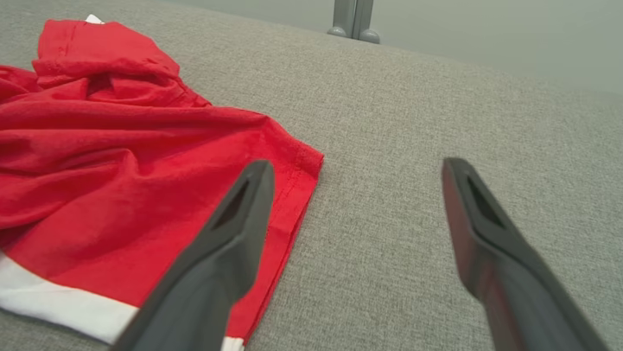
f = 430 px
(1) Guess how far pixel (424, 266) is from the lens.
Options: 2 in | 3 in | 9 in | 6 in
Solution: 9 in
(2) Work out how far pixel (314, 60) is from the camera's viewpoint.
Options: 54 in | 29 in | 16 in
Solution: 16 in
(3) How far is pixel (424, 266) located from pixel (314, 60)?
Options: 3 in | 5 in | 15 in | 9 in
Solution: 9 in
(4) Can you estimate how far pixel (586, 336) is from pixel (120, 207)?
Options: 8 in | 12 in | 5 in | 4 in
Solution: 8 in
(5) Which one's nearer, pixel (359, 246) or pixel (466, 37)?
Options: pixel (359, 246) | pixel (466, 37)
Solution: pixel (359, 246)
(6) Say the depth of pixel (120, 207).
Options: 29 in | 9 in | 16 in
Solution: 9 in
